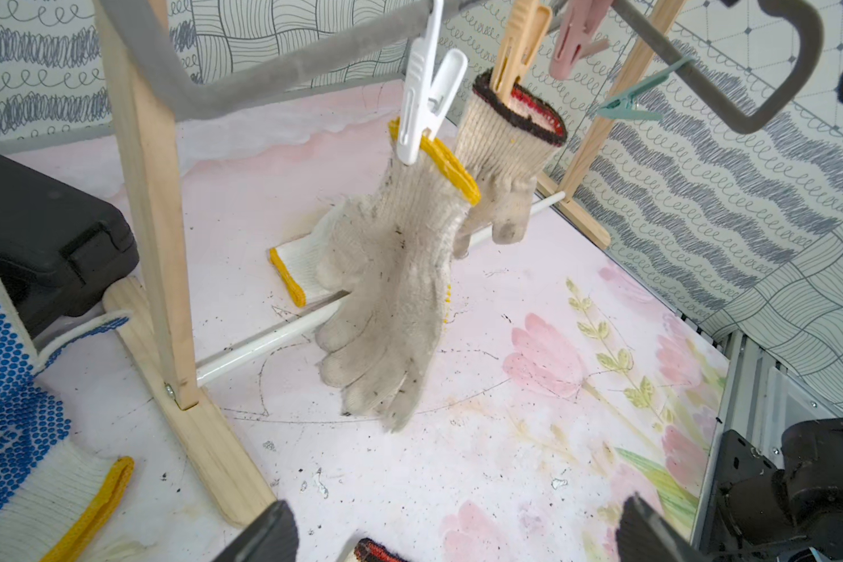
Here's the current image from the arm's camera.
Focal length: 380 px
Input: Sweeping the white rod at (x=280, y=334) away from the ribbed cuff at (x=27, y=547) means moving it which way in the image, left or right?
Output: right
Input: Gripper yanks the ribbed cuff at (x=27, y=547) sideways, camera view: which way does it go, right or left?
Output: right
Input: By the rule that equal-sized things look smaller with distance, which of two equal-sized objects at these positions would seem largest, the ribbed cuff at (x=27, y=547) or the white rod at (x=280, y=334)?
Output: the ribbed cuff
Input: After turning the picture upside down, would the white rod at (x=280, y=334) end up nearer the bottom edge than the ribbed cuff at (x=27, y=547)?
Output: yes
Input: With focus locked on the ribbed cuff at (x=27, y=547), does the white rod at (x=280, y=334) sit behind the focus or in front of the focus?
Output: behind the focus
